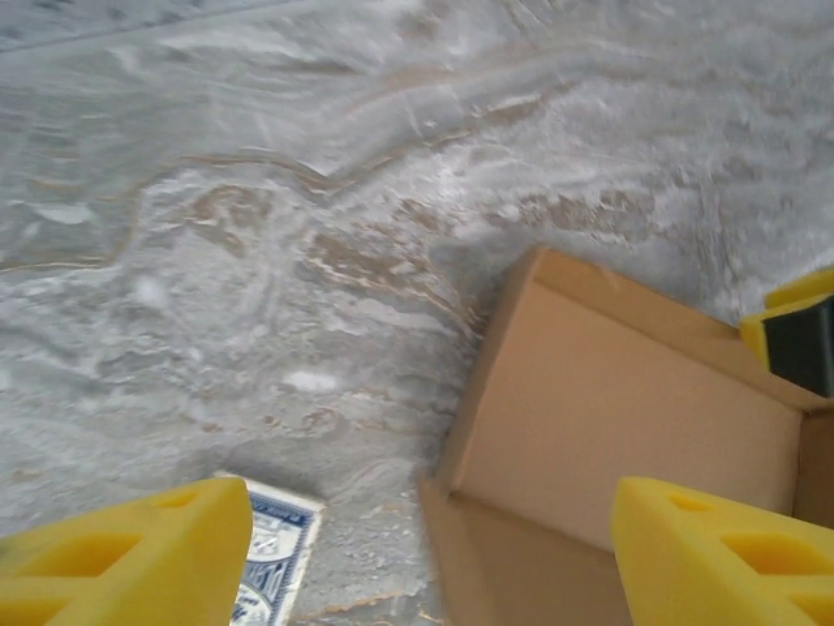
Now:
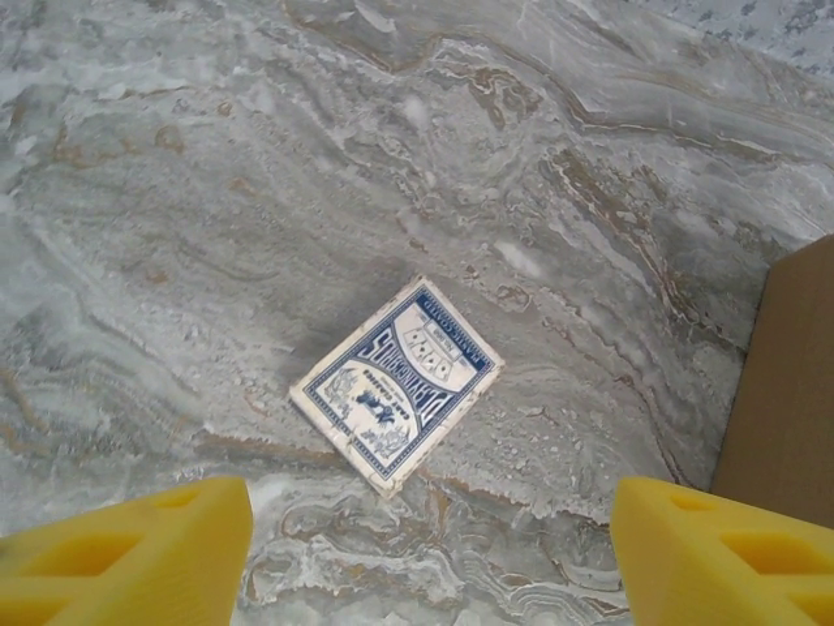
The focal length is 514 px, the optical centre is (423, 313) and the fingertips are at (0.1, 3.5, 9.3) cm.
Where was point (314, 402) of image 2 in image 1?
out of view
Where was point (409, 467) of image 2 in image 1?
out of view
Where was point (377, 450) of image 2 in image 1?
out of view
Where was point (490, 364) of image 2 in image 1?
[311, 514]
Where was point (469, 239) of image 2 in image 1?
[257, 391]
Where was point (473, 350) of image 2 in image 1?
[291, 511]
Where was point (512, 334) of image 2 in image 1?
[331, 455]
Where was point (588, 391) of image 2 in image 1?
[420, 464]
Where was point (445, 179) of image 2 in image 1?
[209, 345]
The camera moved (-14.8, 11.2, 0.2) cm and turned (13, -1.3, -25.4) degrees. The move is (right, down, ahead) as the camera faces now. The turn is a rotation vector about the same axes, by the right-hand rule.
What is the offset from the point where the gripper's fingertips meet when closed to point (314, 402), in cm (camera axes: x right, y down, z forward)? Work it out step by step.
Match in image 1: out of view, so can't triangulate
Depth ≈ 22.6 cm
Right of the camera = (x - centre x) × depth / focal length = (314 - 423) × 22.6 / 514 = -4.8 cm
Down from the camera = (y - centre y) × depth / focal length = (402 - 313) × 22.6 / 514 = 3.9 cm
From the fingertips = (right, down, depth) - fingertips = (-4.8, 3.9, 22.6) - (0.1, 3.5, 9.3) = (-4.9, 0.4, 13.3) cm
If I closed now, would that point be between the fingertips? no
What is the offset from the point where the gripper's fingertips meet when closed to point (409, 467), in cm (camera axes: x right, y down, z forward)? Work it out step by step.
Match in image 1: out of view, so can't triangulate
Depth ≈ 23.2 cm
Right of the camera = (x - centre x) × depth / focal length = (409 - 423) × 23.2 / 514 = -0.6 cm
Down from the camera = (y - centre y) × depth / focal length = (467 - 313) × 23.2 / 514 = 7.0 cm
From the fingertips = (right, down, depth) - fingertips = (-0.6, 7.0, 23.2) - (0.1, 3.5, 9.3) = (-0.7, 3.5, 13.9) cm
If I closed now, would that point be between the fingertips? no
